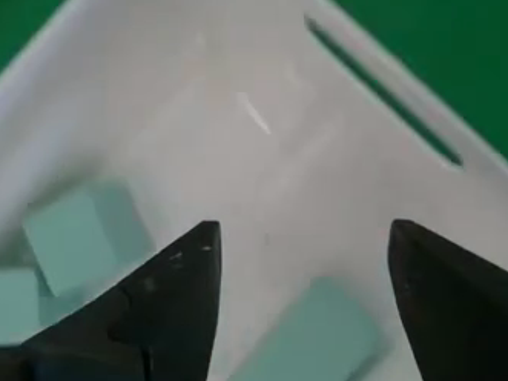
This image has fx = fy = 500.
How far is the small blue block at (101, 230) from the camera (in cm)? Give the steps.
Physical size ≈ 3.9 cm
Endpoints: (38, 260), (136, 214)
Apparent size = √((136 − 38)² + (260 − 214)²) = 108 px
Depth = focal length × physical size ÷ apparent size = 500 × 3.9 ÷ 108 = 18.1 cm
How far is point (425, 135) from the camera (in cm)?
18.7
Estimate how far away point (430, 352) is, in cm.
8.7
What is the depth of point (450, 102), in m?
0.19
